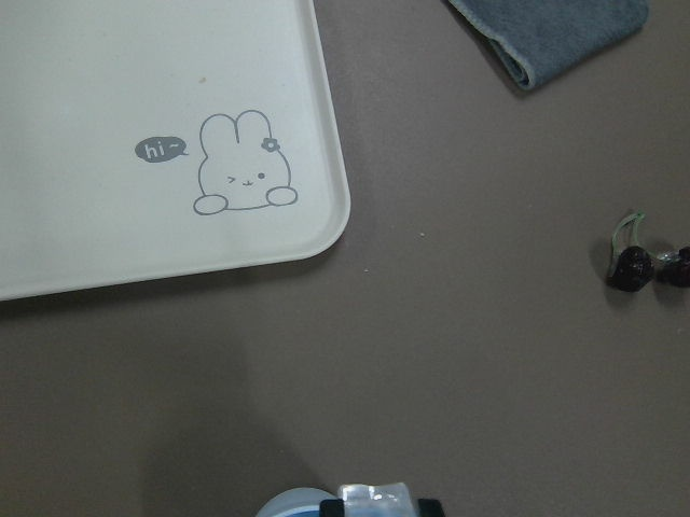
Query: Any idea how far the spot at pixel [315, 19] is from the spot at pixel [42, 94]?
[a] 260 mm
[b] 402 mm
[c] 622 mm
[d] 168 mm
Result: d
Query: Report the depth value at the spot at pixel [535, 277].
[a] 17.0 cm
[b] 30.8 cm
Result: b
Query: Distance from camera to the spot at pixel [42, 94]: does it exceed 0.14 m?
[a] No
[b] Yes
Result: b
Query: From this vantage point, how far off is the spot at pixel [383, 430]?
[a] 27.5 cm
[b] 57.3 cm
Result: a
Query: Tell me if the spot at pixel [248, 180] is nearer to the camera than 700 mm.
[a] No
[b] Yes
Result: b
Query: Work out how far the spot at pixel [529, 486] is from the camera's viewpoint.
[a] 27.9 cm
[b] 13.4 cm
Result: a
